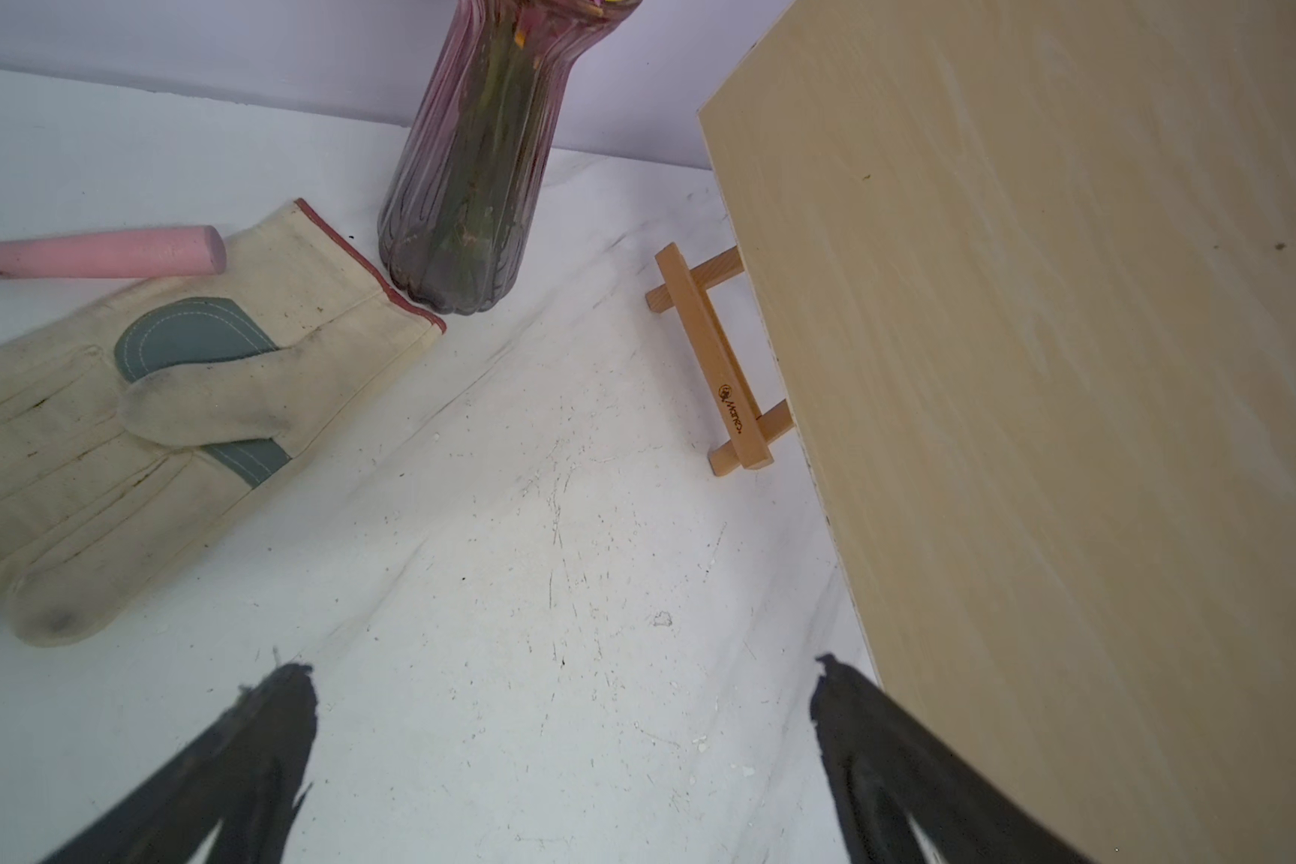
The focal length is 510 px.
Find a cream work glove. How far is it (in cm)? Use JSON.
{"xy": [137, 429], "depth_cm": 24.4}
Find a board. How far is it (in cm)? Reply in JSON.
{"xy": [1032, 353], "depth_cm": 21.7}
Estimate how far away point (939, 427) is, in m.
0.246
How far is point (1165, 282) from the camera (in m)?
0.186
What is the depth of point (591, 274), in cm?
46.2
